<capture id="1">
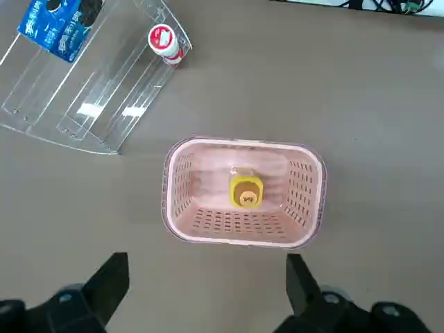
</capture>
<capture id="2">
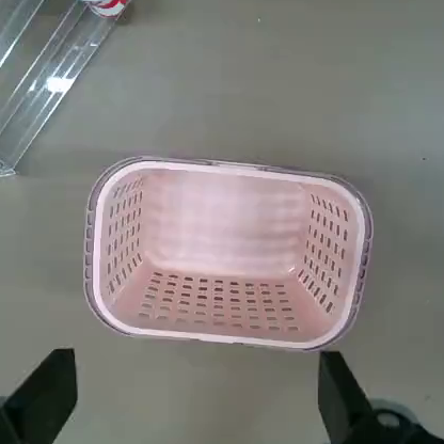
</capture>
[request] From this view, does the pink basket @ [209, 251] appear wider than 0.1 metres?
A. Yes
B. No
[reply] A
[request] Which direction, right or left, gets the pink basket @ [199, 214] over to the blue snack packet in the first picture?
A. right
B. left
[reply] B
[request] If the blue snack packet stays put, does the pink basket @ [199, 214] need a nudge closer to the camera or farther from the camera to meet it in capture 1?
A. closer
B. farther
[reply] A
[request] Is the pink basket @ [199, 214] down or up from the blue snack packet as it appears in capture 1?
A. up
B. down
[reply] B
